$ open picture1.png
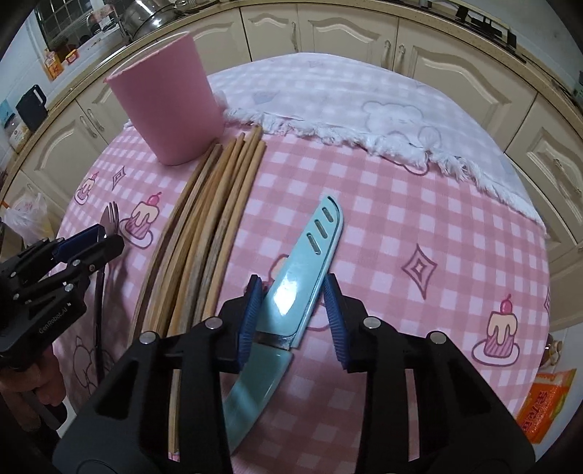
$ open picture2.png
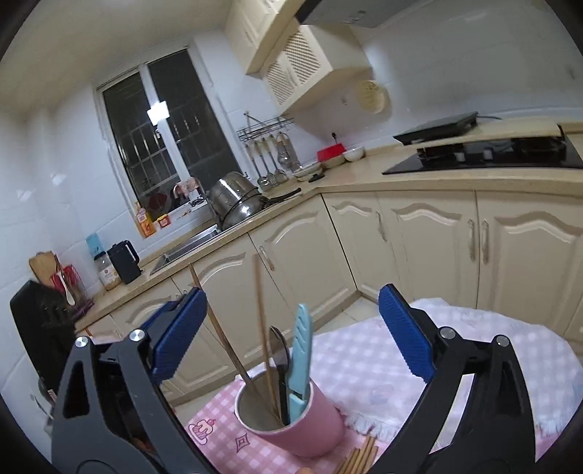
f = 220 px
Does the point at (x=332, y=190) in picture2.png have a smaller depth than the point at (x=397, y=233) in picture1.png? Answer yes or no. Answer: No.
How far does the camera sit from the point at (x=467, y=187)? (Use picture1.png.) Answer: 5.8 inches.
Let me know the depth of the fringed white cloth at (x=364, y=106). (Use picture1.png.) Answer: 7.8 inches.
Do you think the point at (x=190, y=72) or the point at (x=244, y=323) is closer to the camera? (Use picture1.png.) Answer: The point at (x=244, y=323).
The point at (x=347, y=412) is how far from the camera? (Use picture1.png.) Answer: 3.5 inches.
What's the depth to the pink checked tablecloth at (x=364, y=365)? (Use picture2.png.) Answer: 10.0 inches.
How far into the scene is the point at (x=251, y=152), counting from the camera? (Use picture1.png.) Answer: 7.1 inches.
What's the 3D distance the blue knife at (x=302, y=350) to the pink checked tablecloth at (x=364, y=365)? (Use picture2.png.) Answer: 5.9 inches.
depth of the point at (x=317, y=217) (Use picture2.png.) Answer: 47.0 inches.
